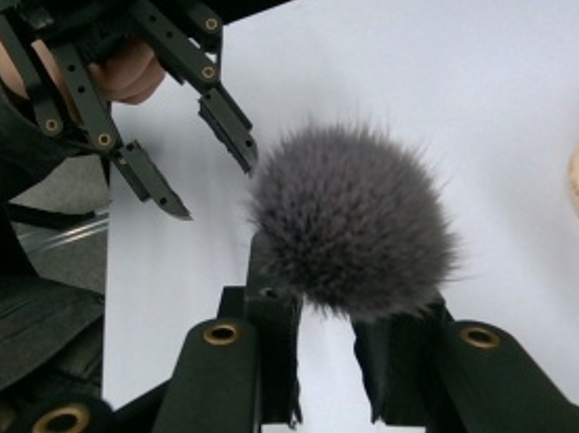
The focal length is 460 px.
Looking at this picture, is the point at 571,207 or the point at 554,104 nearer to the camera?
the point at 571,207

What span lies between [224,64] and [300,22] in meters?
0.085

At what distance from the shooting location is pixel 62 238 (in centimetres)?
126.4

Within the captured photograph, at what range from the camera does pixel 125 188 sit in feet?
1.188

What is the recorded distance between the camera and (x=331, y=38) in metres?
0.413

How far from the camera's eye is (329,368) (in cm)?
22.7

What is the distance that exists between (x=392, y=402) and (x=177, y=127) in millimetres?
351

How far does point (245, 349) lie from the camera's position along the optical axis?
6.9 centimetres

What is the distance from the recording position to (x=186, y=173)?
13.84 inches

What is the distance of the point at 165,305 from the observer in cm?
27.9

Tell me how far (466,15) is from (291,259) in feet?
1.264

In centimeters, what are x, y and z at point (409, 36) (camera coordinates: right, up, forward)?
(9.9, 15.0, 38.5)

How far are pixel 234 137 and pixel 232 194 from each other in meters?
0.120

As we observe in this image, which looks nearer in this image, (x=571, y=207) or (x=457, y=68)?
(x=571, y=207)

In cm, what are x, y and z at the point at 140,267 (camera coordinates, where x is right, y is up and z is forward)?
(-10.1, -3.5, 30.4)

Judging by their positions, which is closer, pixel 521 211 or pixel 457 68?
pixel 521 211

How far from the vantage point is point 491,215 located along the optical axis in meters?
0.258

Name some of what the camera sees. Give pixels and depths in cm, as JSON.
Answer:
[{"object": "bristles", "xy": [352, 223], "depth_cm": 6.8}]
